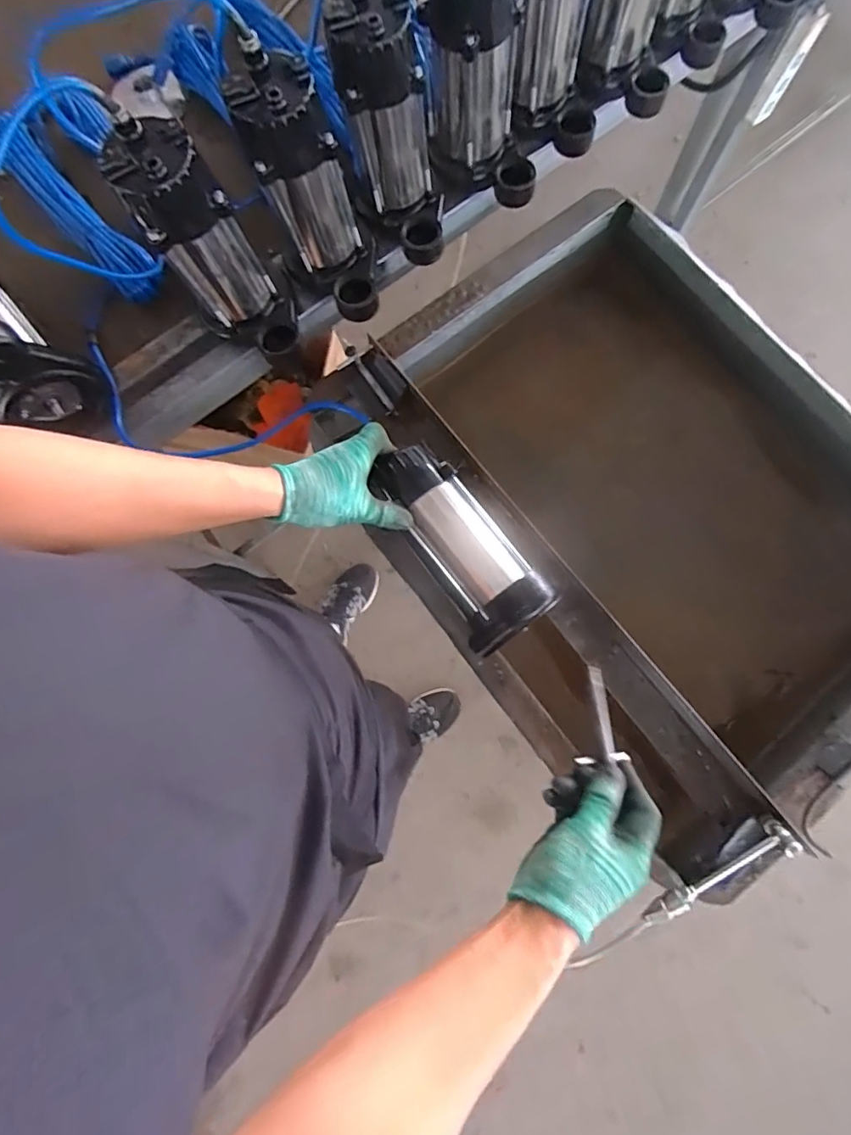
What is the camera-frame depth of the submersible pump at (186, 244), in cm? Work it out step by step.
Opposite edges: (114, 101), (268, 357)
Actual size across the view ≈ 33.1 cm
Size in the image = √((268 − 114)² + (357 − 101)²) = 299 px
Focal length ≈ 510 px
Distance = focal length × actual size / size in the image = 510 × 33.1 / 299 = 56.5 cm
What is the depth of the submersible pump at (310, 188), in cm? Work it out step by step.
Opposite edges: (237, 17), (354, 322)
Actual size across the view ≈ 37.3 cm
Size in the image = √((354 − 237)² + (322 − 17)²) = 327 px
Distance = focal length × actual size / size in the image = 510 × 37.3 / 327 = 58.2 cm
